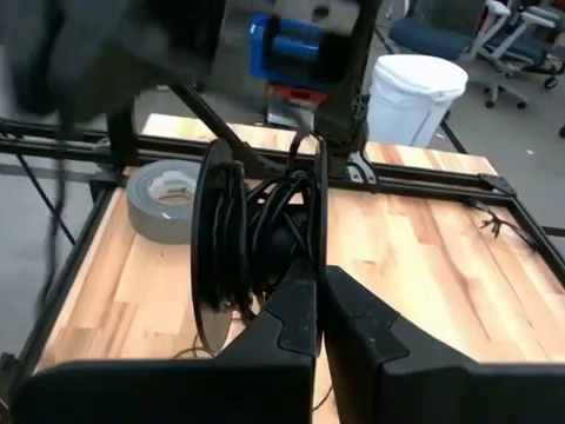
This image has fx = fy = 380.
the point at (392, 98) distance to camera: 5.7 feet
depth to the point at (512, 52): 10.3 feet
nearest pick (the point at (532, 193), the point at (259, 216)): the point at (259, 216)
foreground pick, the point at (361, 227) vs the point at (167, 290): the point at (167, 290)
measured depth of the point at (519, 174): 8.1 feet
